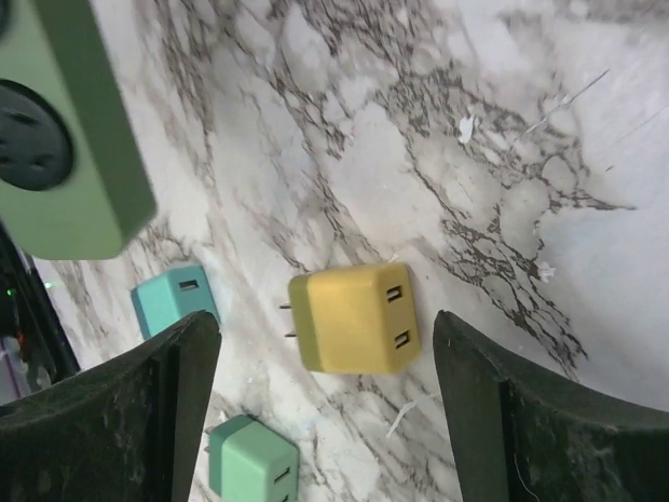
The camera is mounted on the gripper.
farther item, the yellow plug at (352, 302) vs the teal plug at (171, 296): the teal plug
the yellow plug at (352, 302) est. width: 2 inches
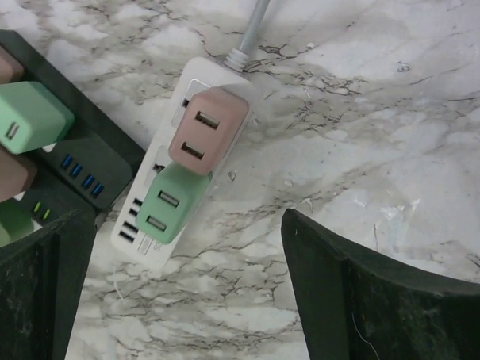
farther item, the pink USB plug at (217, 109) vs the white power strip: the white power strip
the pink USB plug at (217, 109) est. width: 1 inch
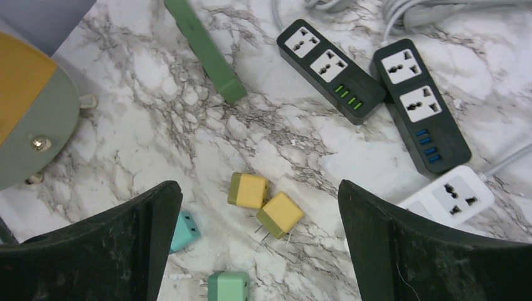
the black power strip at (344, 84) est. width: 2 inches
